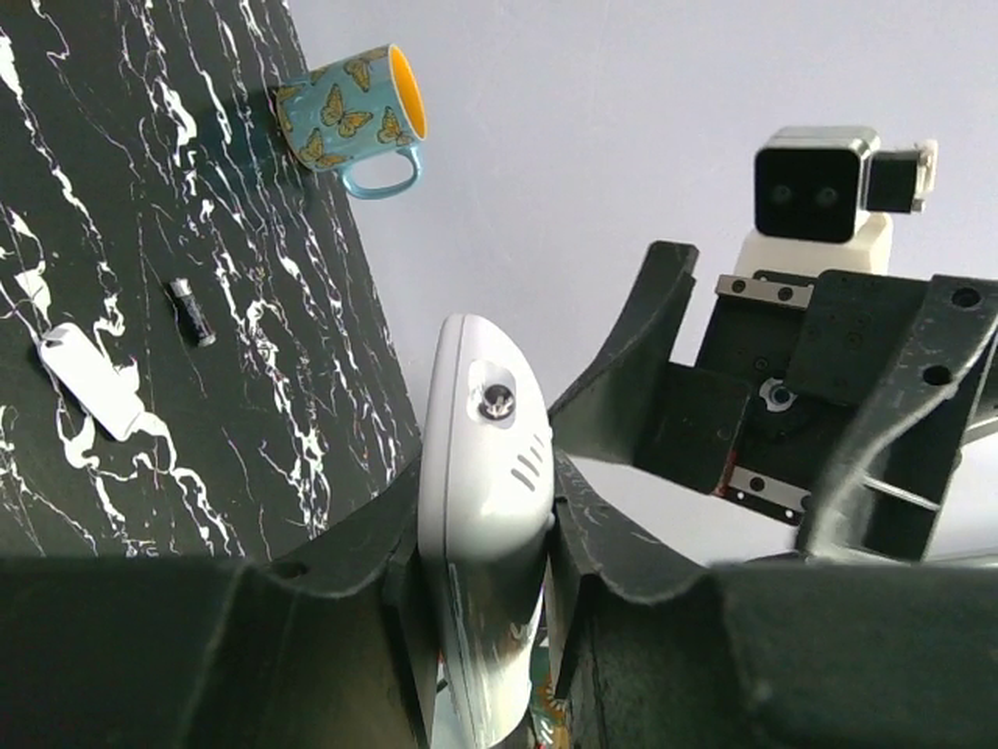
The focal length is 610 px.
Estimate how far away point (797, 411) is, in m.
0.24
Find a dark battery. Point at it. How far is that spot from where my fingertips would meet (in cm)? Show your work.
Where the fingertips would meet: at (493, 459), depth ≈ 14.9 cm
Dark battery: at (195, 320), depth ≈ 37.1 cm
Forward = object depth - fingertip depth = 37.1 - 14.9 = 22.2 cm
Right of the fingertips ≈ -18.6 cm
Down from the fingertips ≈ -5.6 cm
Straight-line distance = sqrt(forward^2 + right^2 + down^2) = sqrt(22.2^2 + (-18.6)^2 + (-5.6)^2) = 29.5 cm
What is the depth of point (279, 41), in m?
0.58
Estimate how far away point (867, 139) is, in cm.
23.3
